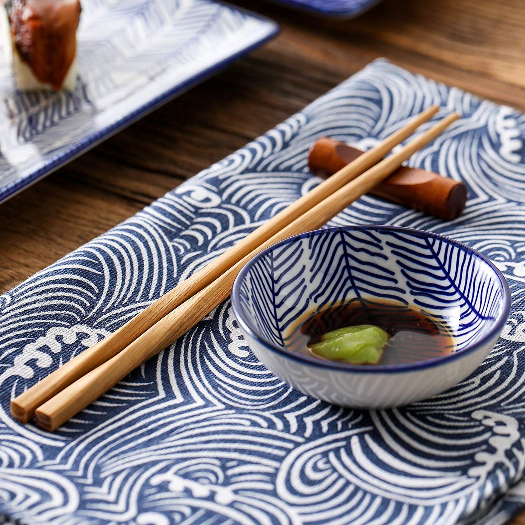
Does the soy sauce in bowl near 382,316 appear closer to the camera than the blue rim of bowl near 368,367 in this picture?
no

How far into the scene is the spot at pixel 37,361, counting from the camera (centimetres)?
about 40.4 cm

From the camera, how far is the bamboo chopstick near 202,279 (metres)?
about 0.430 m

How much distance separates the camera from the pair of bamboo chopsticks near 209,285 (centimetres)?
about 42.8 cm

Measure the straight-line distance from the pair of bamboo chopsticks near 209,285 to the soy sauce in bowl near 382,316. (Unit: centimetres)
about 6.4 cm

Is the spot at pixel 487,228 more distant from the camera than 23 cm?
yes

